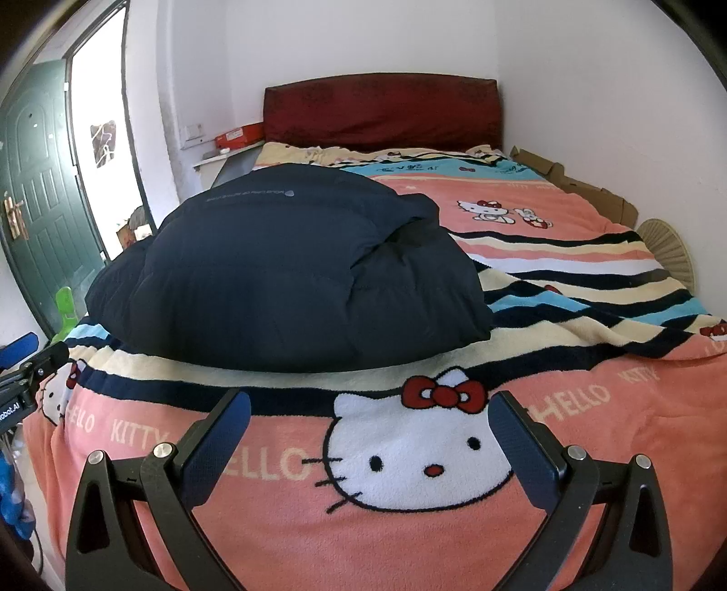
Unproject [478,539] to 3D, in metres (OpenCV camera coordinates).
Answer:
(0.072, 0.153, 0.132)

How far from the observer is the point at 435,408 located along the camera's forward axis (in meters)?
0.23

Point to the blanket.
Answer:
(606,417)

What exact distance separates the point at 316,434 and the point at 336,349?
77mm

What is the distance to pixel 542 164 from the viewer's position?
1.00m

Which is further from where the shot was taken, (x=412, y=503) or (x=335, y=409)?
(x=335, y=409)

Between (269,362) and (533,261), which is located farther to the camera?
(533,261)

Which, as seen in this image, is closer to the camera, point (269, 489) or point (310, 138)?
point (269, 489)

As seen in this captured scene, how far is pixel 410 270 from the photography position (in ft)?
0.85

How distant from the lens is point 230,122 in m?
1.42

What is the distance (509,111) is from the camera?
3.938ft

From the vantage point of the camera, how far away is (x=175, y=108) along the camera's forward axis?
0.90m

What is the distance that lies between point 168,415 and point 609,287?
691 millimetres

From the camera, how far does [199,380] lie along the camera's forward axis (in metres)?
0.27

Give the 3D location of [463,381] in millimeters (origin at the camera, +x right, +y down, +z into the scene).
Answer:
(90, 67, 257)

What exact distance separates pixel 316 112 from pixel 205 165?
2.361 feet

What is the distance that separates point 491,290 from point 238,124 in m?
2.01

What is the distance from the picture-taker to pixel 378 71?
125.0cm
